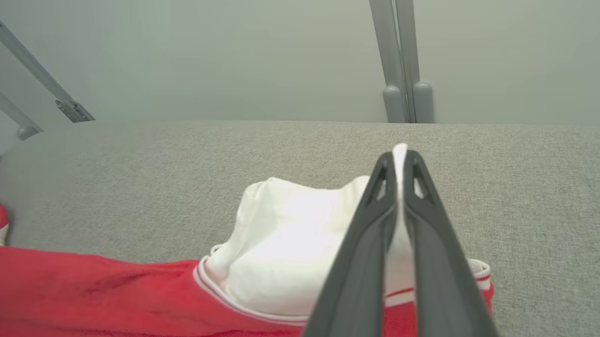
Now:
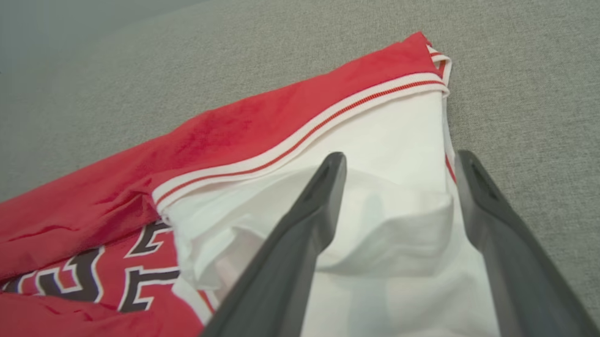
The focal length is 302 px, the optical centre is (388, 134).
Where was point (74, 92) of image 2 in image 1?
[104, 199]
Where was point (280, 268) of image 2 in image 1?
on the gripper
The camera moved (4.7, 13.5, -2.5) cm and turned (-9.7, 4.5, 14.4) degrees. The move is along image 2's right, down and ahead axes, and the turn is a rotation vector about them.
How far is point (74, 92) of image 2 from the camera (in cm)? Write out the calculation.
Match in image 1: (104, 199)
Lens distortion: too large to triangulate
Depth ≈ 30.7 cm
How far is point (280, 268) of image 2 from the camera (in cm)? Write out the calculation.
Match in image 1: it moves with the camera, so can't triangulate
Depth ≈ 6.5 cm
